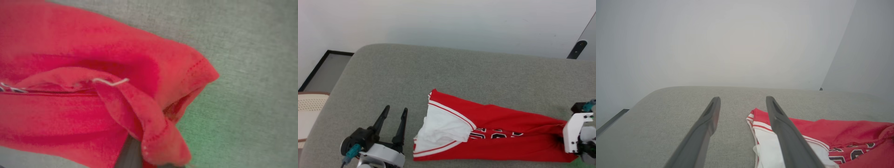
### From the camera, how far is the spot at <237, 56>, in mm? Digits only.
87

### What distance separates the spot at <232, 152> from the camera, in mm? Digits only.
95

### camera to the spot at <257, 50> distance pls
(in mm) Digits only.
86

